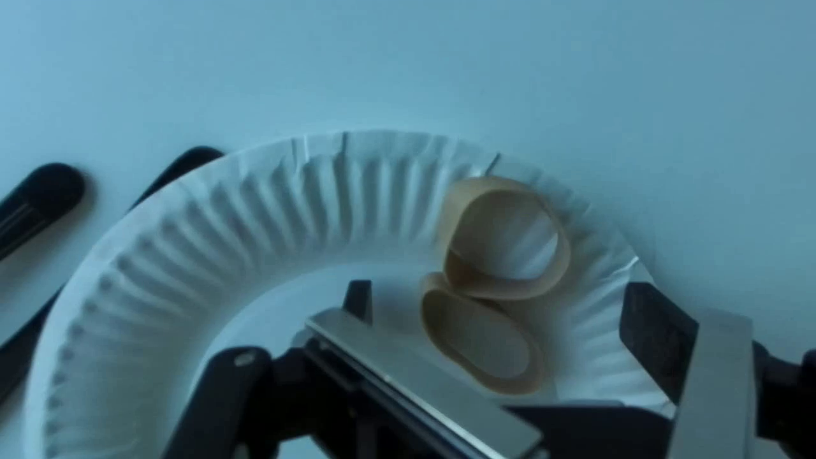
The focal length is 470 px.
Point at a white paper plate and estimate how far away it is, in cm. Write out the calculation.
Pixel: (304, 215)
Opposite edges: (50, 315), (635, 256)
Apparent size = √((635 − 50)² + (315 − 256)²) = 588 px
Real size ≈ 18.9 cm
Depth = focal length × real size ÷ apparent size = 470 × 18.9 ÷ 588 = 15.1 cm
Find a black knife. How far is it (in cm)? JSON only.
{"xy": [18, 348], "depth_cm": 17.1}
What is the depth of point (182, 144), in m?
0.158
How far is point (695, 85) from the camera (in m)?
0.153
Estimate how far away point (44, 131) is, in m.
0.157
